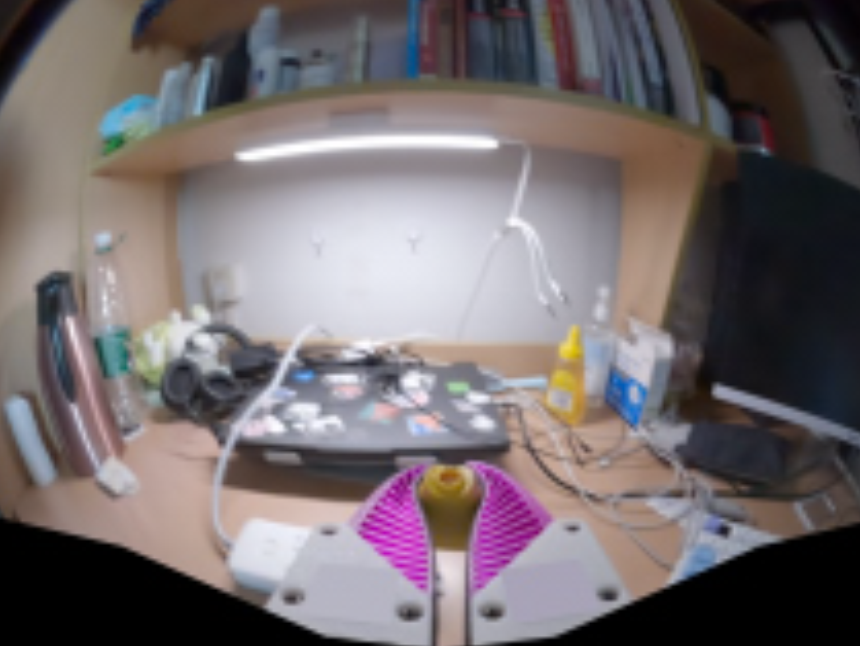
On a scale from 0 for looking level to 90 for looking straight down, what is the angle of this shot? approx. 16 deg
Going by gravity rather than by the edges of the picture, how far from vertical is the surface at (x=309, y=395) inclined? approx. 88 deg
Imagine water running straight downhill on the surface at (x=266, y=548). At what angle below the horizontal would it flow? approx. 1 deg
